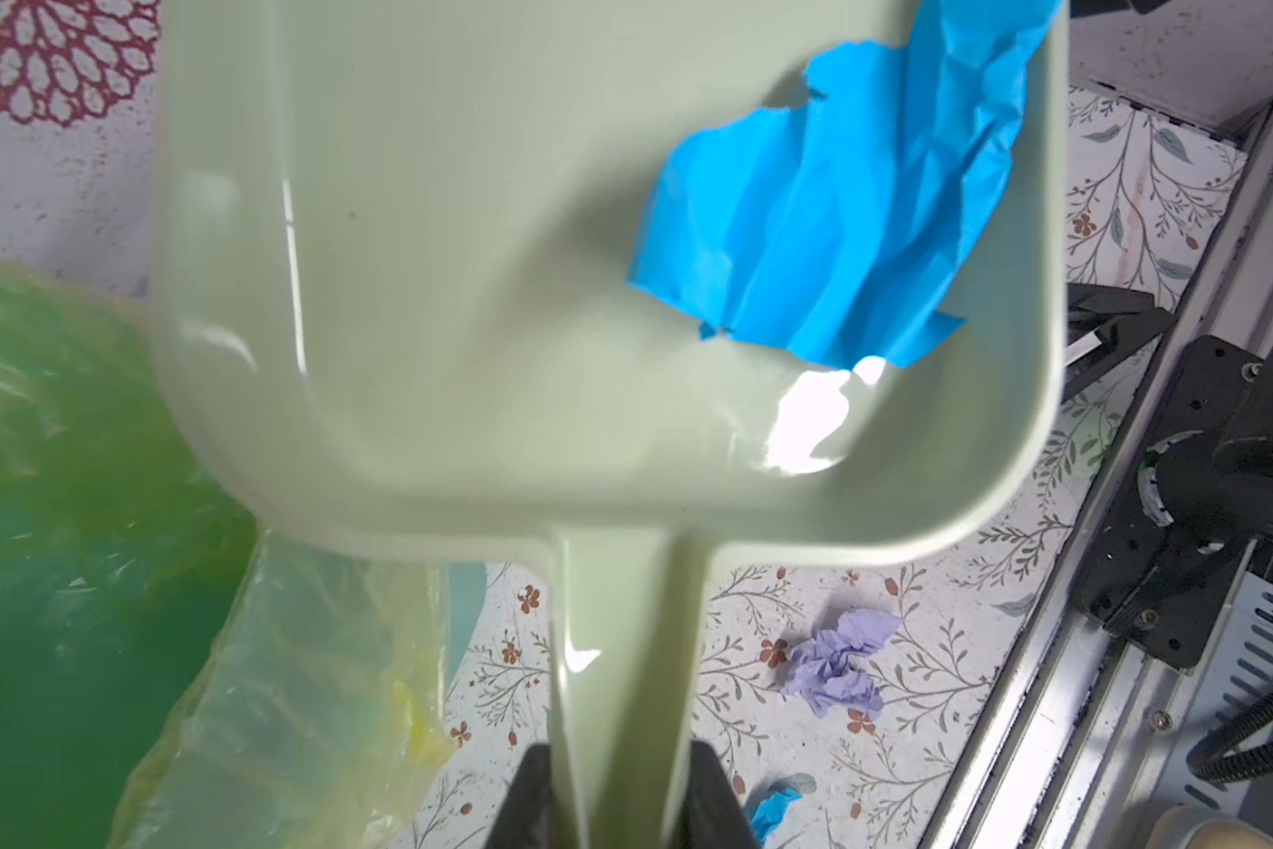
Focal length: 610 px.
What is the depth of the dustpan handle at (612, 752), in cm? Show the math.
True size ≈ 1.8 cm
Edge pixels: (551, 749), (687, 756)
Size in the image = √((687 − 551)² + (756 − 749)²) = 136 px
Depth = focal length × true size / size in the image = 610 × 1.8 / 136 = 8.1 cm
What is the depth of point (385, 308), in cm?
9.8
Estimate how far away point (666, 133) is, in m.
0.10
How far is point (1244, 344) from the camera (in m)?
0.41
